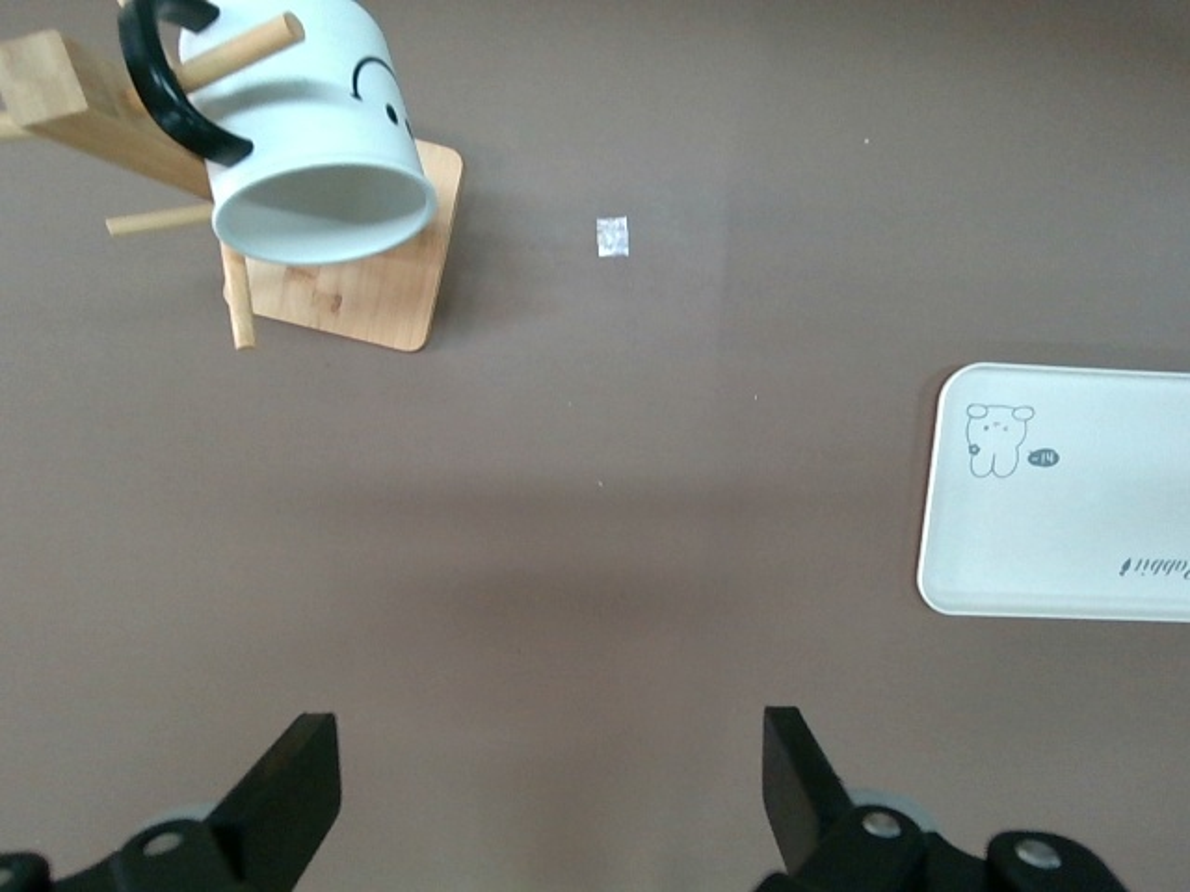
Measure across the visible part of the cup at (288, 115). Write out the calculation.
Actual span: about 9.2 cm
Opposite edges: (189, 148), (396, 81)
Span in pixels = sqrt((396 - 189)^2 + (148 - 81)^2) = 218 px
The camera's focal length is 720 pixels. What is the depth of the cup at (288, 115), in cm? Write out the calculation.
Depth = focal length * actual span / span in pixels = 720 * 9.2 / 218 = 30.4 cm
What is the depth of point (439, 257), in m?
0.563
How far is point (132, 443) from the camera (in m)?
0.581
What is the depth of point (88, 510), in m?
0.588
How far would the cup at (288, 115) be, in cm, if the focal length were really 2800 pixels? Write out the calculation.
Depth = focal length * actual span / span in pixels = 2800 * 9.2 / 218 = 118.2 cm
